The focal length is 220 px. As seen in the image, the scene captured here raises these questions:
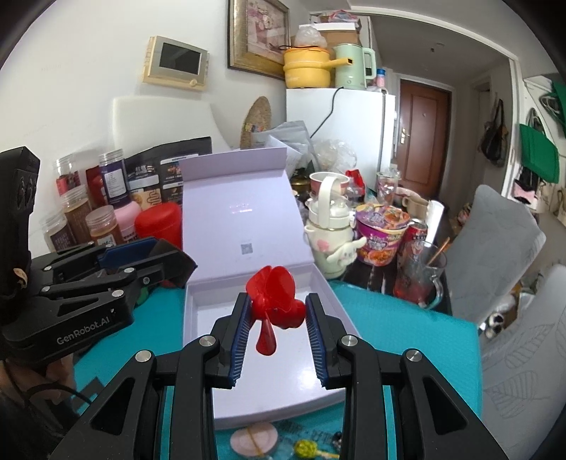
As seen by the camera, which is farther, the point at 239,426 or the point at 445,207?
the point at 445,207

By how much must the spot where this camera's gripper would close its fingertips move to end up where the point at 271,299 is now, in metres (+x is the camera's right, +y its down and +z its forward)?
(-0.005, -0.008, -0.023)

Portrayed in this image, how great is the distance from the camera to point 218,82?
0.596 meters

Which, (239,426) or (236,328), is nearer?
(236,328)

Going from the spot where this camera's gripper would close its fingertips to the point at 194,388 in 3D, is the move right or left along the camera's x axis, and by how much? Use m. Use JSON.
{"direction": "left", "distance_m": 0.026}

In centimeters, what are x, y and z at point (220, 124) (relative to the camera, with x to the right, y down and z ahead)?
(-20.4, -41.2, 67.0)

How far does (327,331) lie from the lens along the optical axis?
0.080 metres

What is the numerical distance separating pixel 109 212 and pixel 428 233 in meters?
0.722

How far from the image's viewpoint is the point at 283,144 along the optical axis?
543 millimetres

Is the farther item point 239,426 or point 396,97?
point 396,97

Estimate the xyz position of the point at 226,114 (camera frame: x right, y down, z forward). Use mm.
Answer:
(-190, -462, 680)

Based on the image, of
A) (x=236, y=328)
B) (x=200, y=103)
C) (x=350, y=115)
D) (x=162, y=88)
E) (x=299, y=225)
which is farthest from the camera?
(x=350, y=115)

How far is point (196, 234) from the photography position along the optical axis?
36.8 centimetres

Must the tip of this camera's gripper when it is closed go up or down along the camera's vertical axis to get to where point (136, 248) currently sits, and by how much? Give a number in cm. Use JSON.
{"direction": "up", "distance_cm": 3.1}

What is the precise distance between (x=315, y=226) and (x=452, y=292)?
58.3cm

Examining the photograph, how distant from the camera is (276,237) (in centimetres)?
38.1

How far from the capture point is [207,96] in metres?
0.581

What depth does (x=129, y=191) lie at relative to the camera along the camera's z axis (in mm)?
369

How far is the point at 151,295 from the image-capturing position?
379 millimetres

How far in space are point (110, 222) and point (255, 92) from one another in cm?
81.2

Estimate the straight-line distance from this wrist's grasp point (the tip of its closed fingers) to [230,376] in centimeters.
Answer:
7.0

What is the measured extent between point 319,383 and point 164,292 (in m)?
0.331

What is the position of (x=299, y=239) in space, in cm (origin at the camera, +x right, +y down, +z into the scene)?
(3.8, -0.4, 38.6)

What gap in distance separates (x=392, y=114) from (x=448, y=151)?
2931 mm

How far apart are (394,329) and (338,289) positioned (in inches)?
5.09

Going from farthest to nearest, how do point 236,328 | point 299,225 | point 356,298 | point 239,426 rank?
1. point 299,225
2. point 356,298
3. point 239,426
4. point 236,328

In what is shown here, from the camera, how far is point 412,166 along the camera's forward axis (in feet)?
9.942
